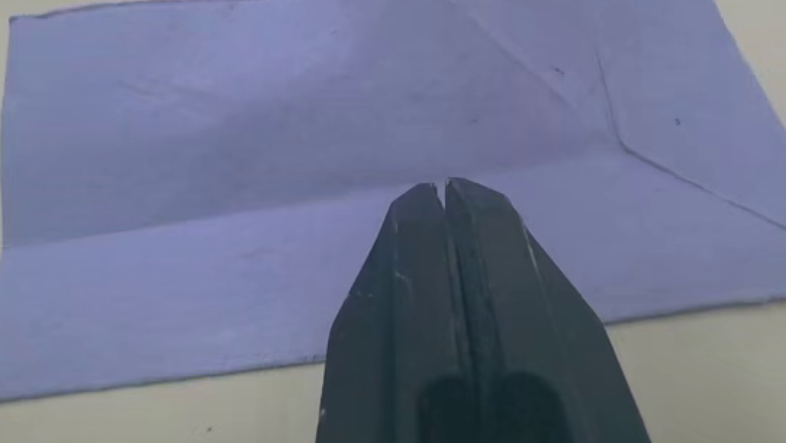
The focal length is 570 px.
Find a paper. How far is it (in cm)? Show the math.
Pixel: (211, 156)
Endpoints: (4, 209), (772, 110)
Span in pixels = sqrt((772 - 4)**2 + (209 - 110)**2) = 774 px
Real span ~ 15.7 cm
Distance from the camera = focal length * real span / span in pixels = 570 * 15.7 / 774 = 11.6 cm
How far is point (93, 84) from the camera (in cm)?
12.3
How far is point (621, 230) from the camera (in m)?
0.10
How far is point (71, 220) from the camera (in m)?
0.11
